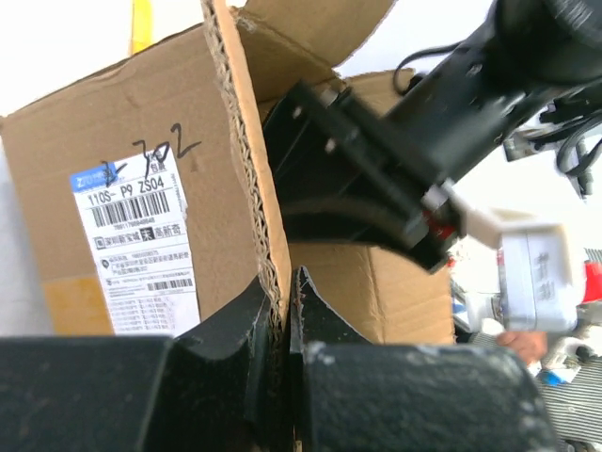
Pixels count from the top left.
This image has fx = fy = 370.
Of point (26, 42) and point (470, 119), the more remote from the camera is point (26, 42).
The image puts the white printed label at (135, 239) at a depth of 183 millimeters.
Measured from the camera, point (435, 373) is 31 millimeters away.
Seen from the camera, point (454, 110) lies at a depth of 186 millimeters.
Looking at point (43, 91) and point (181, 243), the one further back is point (43, 91).
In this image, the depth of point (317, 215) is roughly 199 millimeters.
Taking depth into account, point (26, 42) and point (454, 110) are 343 millimeters apart.
